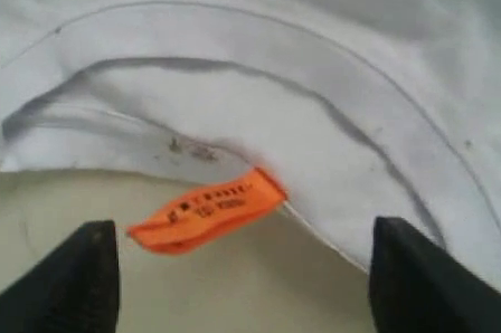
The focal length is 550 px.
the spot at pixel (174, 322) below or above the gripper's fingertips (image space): Below.
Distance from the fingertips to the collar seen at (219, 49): 8.9 cm.
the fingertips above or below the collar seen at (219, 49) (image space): Below.
